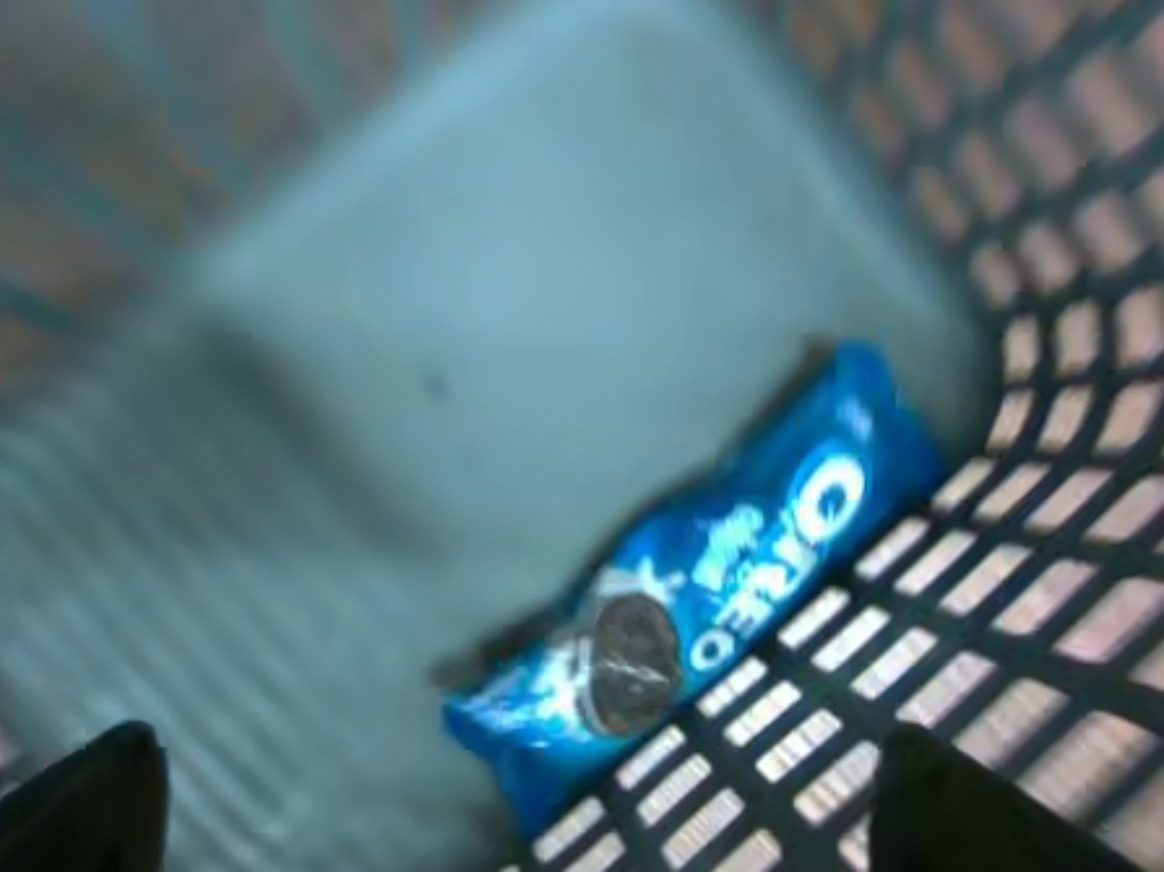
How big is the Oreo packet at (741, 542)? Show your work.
True size ≈ 19.0 cm
Opposite edges: (487, 764), (902, 403)
Size in pixels = sqrt((902 - 487)^2 + (764 - 403)^2) = 550 px
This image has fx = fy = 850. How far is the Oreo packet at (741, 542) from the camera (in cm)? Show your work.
Distance = focal length * true size / size in pixels = 850 * 19.0 / 550 = 29.4 cm
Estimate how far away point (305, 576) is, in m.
0.311
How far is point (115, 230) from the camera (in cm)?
25.5
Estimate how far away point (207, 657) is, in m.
0.310
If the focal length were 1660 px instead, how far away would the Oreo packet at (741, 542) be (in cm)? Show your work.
Distance = focal length * true size / size in pixels = 1660 * 19.0 / 550 = 57.3 cm
